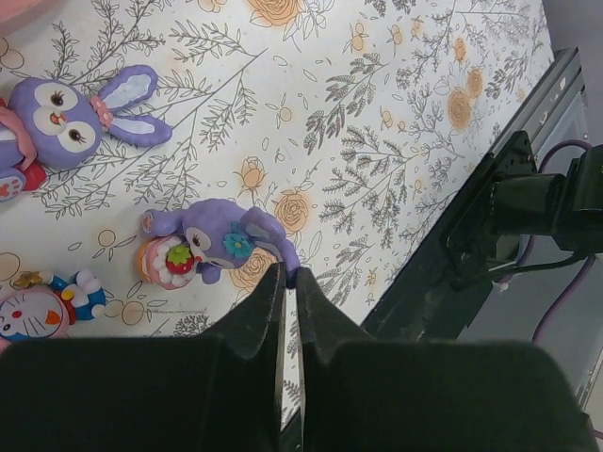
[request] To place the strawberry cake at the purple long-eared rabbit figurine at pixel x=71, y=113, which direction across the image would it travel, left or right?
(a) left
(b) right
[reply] (a) left
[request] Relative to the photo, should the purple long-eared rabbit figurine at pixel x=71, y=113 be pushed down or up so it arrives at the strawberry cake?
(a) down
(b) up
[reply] (a) down
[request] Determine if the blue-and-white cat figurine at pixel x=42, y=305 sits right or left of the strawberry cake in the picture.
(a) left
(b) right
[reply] (a) left
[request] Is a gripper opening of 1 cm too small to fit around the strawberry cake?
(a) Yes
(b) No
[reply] (a) Yes
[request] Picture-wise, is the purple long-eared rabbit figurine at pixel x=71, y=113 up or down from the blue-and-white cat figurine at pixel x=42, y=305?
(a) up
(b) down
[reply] (a) up
